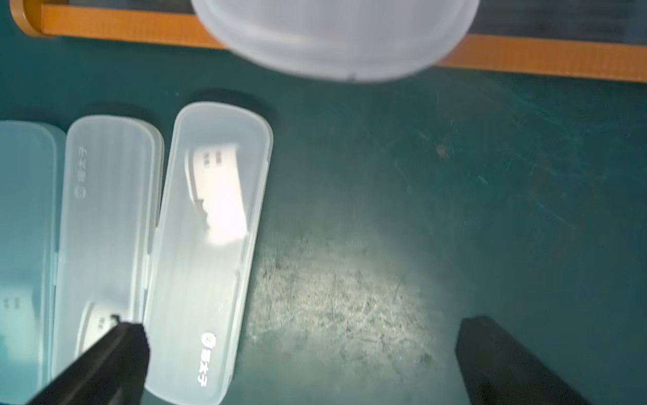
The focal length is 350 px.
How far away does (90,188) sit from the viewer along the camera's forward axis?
0.844 feet

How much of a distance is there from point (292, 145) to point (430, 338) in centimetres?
16.7

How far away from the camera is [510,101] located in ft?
0.823

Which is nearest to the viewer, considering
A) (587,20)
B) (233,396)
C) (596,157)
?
(587,20)

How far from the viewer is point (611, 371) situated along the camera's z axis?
278mm

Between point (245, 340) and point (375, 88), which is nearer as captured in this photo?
point (375, 88)

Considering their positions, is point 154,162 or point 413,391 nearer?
point 154,162

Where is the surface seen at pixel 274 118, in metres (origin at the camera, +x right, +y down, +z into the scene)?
(-0.038, -0.061, 0.257)

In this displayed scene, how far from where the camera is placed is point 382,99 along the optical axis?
0.253 meters

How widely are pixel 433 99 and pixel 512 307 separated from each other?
150mm

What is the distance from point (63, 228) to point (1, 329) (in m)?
0.099

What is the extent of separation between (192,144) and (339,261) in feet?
0.451

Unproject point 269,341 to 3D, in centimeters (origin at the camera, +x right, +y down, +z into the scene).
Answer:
(-4.4, 9.9, 28.2)

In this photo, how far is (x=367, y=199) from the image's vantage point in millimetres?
263

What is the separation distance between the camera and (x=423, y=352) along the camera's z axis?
0.912ft

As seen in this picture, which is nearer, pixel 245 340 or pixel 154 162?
pixel 154 162

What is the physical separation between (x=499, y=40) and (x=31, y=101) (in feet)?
1.176

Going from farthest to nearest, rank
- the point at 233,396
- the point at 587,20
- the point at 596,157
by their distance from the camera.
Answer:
1. the point at 233,396
2. the point at 596,157
3. the point at 587,20

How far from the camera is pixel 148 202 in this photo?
0.850 ft

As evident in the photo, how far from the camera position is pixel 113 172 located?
255mm

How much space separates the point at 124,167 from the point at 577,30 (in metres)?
0.332

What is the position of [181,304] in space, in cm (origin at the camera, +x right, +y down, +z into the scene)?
(-10.9, 7.1, 26.8)

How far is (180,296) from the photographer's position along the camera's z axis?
26.7 centimetres
